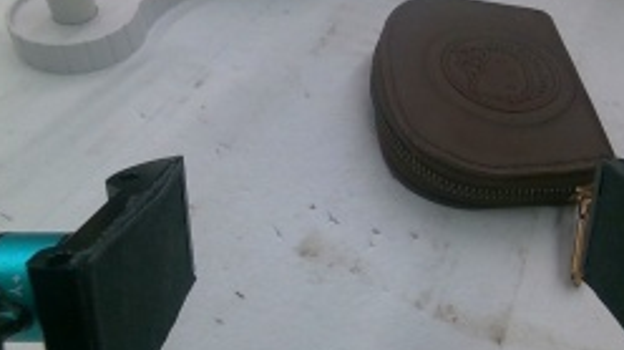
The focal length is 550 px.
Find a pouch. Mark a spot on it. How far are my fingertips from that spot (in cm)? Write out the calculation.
Where the fingertips would meet: pixel (386, 220), depth ≈ 11.4 cm
Pouch: pixel (489, 127), depth ≈ 20.2 cm
Ahead = object depth - fingertip depth = 20.2 - 11.4 = 8.8 cm
Right of the fingertips ≈ 4.6 cm
Down from the fingertips ≈ -2.8 cm
Straight-line distance = sqrt(ahead^2 + right^2 + down^2) = sqrt(8.8^2 + 4.6^2 + (-2.8)^2) = 10.3 cm
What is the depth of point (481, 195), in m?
0.20
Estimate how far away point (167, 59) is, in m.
0.25
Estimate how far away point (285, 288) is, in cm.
18.3
